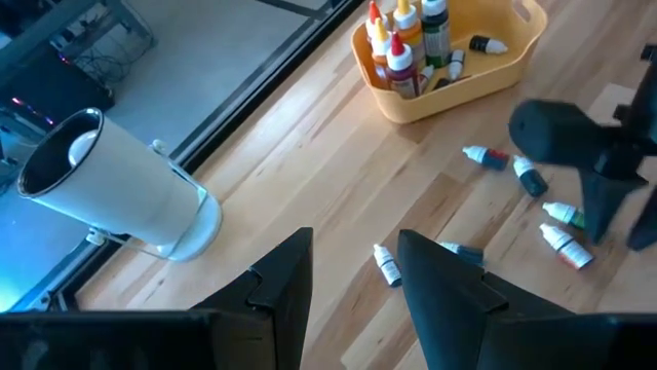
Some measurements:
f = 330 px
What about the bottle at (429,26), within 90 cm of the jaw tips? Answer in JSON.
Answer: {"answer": true}
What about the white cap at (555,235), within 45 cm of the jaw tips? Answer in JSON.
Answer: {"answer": true}
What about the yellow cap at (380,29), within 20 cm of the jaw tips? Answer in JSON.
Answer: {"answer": false}
